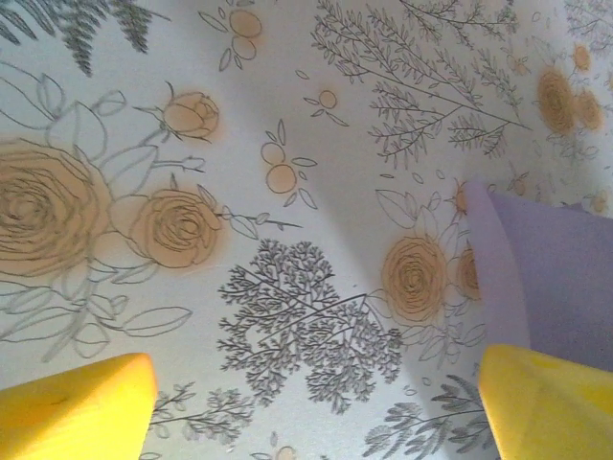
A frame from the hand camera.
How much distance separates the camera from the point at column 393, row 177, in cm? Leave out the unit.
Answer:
17.1
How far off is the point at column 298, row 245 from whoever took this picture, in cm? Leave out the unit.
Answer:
14.5
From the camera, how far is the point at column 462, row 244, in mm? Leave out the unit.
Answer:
189
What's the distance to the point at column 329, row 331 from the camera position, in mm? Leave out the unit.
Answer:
148
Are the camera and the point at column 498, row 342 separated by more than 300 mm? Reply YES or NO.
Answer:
NO
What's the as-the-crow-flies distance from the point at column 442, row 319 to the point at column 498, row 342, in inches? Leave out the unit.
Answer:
1.7
